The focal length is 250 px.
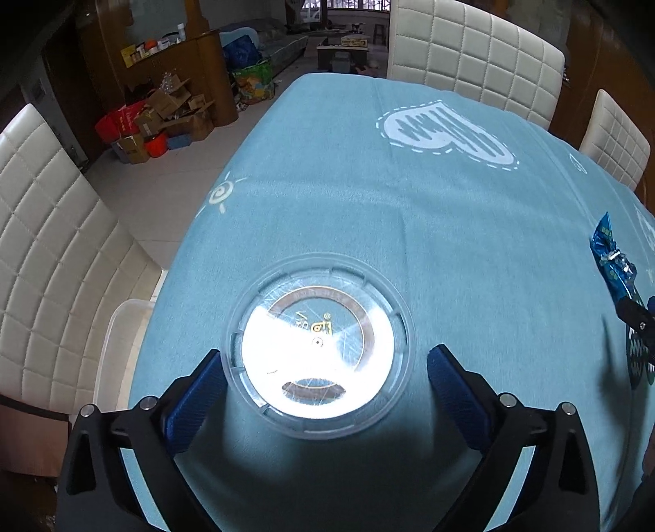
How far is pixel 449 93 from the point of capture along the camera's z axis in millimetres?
287

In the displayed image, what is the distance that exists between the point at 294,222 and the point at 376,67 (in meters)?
3.596

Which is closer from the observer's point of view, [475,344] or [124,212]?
[475,344]

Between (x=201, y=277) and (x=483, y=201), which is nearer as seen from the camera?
(x=201, y=277)

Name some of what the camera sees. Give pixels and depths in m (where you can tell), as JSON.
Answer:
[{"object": "light blue tablecloth", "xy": [369, 213], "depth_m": 0.157}, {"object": "wrapper", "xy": [614, 262]}, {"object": "clear round plastic lid", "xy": [319, 348]}, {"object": "clear plastic bin", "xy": [123, 327]}]

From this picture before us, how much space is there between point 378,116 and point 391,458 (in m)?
0.288

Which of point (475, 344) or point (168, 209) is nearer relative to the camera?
point (475, 344)

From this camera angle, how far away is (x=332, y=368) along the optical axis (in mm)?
113

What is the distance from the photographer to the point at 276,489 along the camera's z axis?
0.276ft

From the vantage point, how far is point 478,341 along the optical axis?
116 mm

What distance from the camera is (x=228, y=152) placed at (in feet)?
4.848

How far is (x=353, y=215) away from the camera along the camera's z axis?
0.156 meters

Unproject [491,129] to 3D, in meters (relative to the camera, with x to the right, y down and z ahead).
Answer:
(0.213, -0.192, 0.232)

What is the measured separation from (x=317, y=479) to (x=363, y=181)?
185 mm

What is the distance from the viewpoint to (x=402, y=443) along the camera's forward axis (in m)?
0.094

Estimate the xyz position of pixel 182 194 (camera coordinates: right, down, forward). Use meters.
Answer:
(-0.890, -0.512, 1.299)

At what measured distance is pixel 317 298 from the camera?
13.0 cm

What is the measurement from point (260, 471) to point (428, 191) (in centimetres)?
20.3
